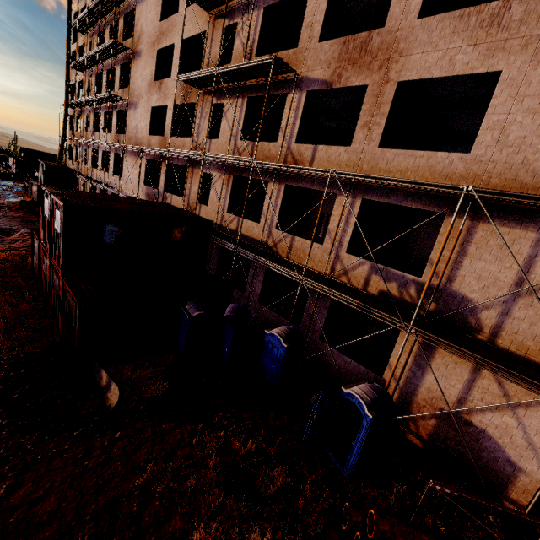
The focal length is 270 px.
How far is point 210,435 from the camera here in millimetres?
7891

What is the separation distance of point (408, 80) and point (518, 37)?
2.74 meters

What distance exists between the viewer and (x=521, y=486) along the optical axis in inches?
299

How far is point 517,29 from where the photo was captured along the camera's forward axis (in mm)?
7273

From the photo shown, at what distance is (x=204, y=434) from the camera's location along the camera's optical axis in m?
7.95

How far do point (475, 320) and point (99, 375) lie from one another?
11.8m

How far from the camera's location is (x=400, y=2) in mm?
9188

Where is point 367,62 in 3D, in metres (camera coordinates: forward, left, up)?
(10.02, -3.62, 7.72)

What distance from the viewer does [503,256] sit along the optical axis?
7.65 m

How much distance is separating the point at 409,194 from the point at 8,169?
7914 centimetres

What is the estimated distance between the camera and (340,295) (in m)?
9.33

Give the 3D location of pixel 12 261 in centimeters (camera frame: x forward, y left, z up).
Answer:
(1579, 1507, 52)

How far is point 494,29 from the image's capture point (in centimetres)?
760

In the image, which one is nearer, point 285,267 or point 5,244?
point 285,267

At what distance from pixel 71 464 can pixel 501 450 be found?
11544 mm

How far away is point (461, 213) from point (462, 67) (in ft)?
14.3

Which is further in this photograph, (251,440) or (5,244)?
(5,244)

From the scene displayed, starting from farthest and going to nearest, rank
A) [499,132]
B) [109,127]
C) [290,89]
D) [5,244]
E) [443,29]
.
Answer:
[109,127] → [5,244] → [290,89] → [443,29] → [499,132]

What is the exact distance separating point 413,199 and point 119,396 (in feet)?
36.7

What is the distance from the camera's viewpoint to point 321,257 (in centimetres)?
1166

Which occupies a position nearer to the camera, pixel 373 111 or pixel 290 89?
pixel 373 111

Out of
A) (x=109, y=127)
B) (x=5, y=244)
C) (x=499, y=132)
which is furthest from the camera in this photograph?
(x=109, y=127)

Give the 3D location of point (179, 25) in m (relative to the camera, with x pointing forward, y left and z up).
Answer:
(18.58, 6.24, 16.81)
